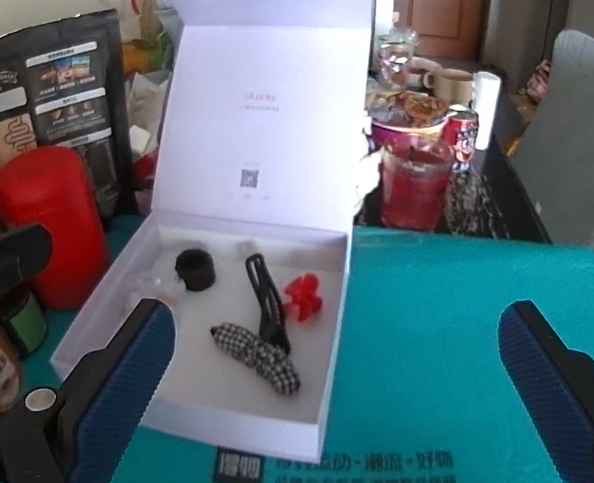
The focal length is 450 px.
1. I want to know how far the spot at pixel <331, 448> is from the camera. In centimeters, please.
33.1
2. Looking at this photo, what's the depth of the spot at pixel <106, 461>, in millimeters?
74
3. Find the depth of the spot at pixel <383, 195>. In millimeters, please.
544
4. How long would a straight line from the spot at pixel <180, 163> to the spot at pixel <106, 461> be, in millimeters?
433
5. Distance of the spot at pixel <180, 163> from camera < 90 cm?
yes
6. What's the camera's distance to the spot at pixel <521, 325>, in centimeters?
9.4
